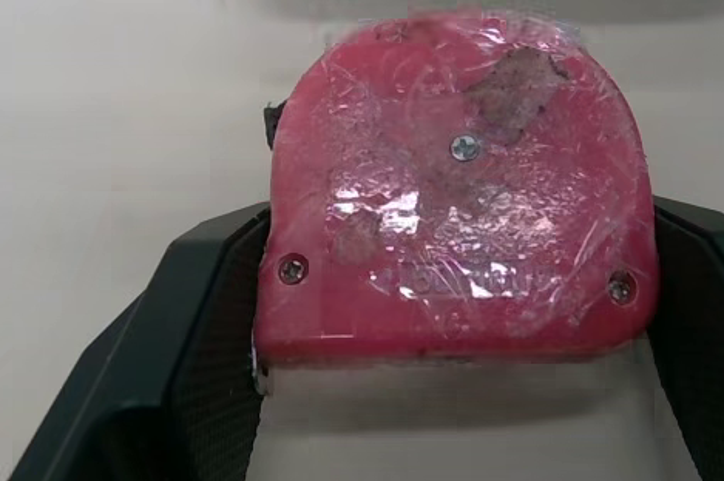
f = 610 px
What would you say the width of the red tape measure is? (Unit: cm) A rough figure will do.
6 centimetres or so.

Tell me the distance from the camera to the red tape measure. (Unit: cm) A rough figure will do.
Looks like 9 centimetres.

